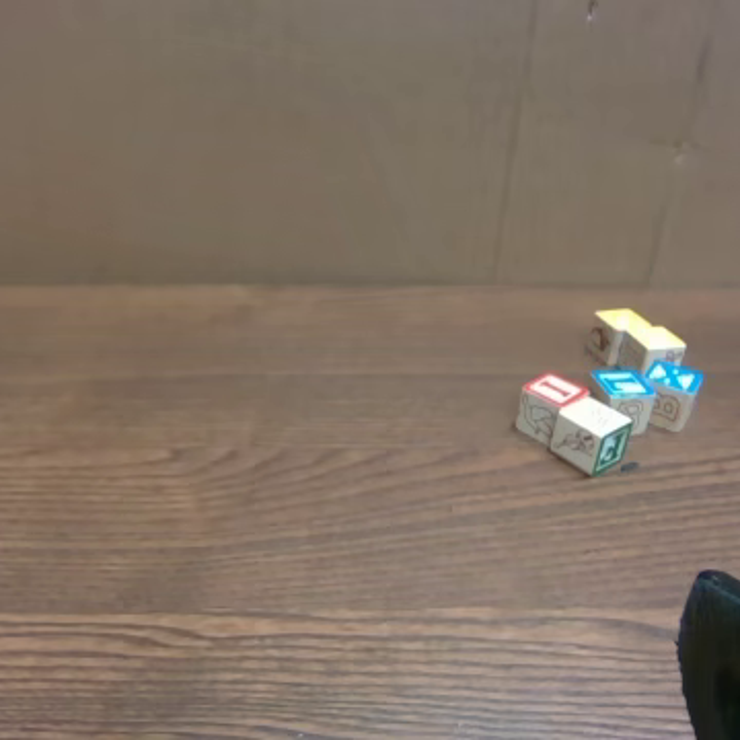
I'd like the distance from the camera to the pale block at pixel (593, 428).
Looks like 0.373 m.
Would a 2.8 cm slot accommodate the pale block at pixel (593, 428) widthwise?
No.
